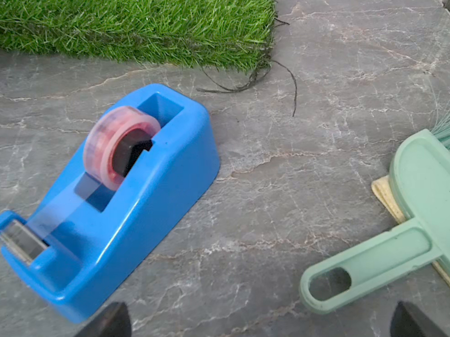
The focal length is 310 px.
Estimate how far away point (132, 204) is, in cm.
15.1
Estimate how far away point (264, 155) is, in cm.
22.1
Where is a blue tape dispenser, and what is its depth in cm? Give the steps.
Location: (141, 169)
Opposite edges: (74, 155), (160, 240)
Span in pixels = sqrt((160 - 74)**2 + (240 - 155)**2) = 121 px
Real span ~ 6.4 cm
Depth = focal length * real span / span in pixels = 310 * 6.4 / 121 = 16.4 cm
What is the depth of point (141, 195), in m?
0.152
